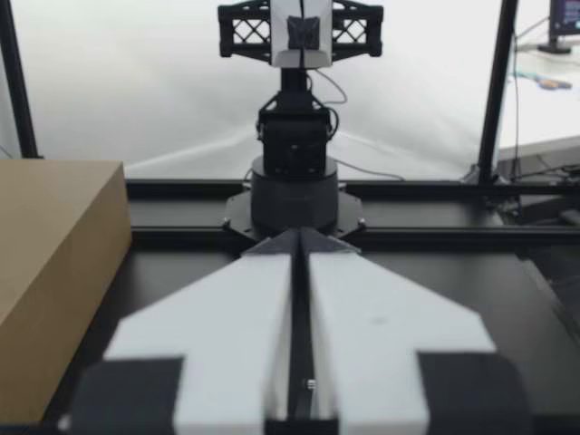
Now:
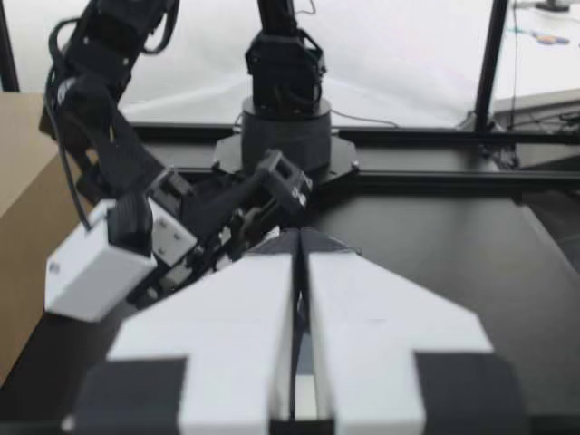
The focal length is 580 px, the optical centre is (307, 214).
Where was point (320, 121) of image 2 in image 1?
[328, 181]
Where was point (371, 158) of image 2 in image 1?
[377, 213]
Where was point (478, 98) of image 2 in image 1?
[482, 149]
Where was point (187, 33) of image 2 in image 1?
[197, 91]
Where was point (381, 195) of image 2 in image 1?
[388, 252]
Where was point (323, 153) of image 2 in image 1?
[330, 212]
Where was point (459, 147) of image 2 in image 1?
[464, 200]
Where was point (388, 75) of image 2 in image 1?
[393, 128]
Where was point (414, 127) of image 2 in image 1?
[419, 179]
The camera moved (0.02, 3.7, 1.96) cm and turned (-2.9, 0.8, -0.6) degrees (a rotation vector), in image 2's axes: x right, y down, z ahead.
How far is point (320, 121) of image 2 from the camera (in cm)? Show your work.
Same point in image 1: (328, 181)
Lens distortion: small
Without the rotation = (328, 181) rotated by (2.9, -0.8, 0.6) degrees = (320, 152)
Parallax in y = 152 - 121 = 31 px
Pixels from centre = 152 - 214 = -62 px
Depth = (focal length * move down - pixels from centre * move ahead) / parallax = (580 * 3.7 - (-62) * 1.96) / 31 = (2146 - (-121.52)) / 31 = 2267.52 / 31 = 73.1 cm
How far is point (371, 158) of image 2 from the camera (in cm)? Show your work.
Same point in image 1: (377, 213)
Lens distortion: small
Without the rotation = (377, 213) rotated by (2.9, -0.8, 0.6) degrees = (369, 184)
Parallax in y = 184 - 158 = 26 px
Pixels from centre = 184 - 214 = -30 px
Depth = (focal length * move down - pixels from centre * move ahead) / parallax = (580 * 3.7 - (-30) * 1.96) / 26 = (2146 - (-58.8)) / 26 = 2204.8 / 26 = 84.8 cm
